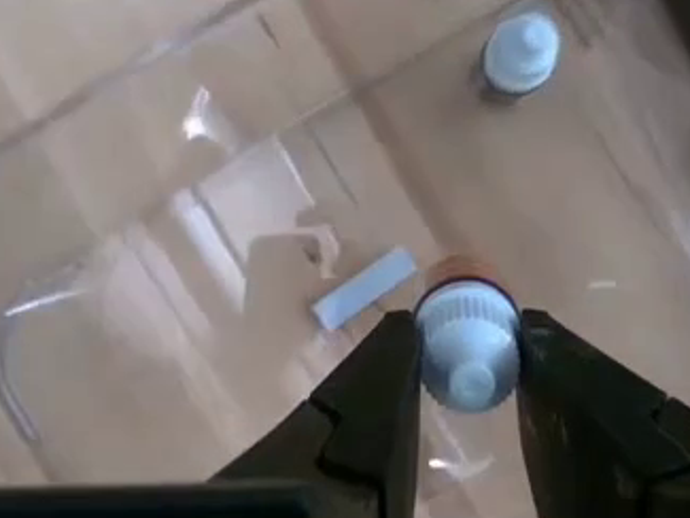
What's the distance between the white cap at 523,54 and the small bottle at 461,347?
8.6 cm
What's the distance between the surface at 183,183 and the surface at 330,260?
4.9 cm
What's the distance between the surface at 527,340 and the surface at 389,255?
11.5 cm
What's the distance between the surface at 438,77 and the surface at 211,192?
7.6 cm
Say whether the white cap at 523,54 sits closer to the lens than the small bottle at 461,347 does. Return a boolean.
false
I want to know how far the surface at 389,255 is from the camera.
20.6 cm
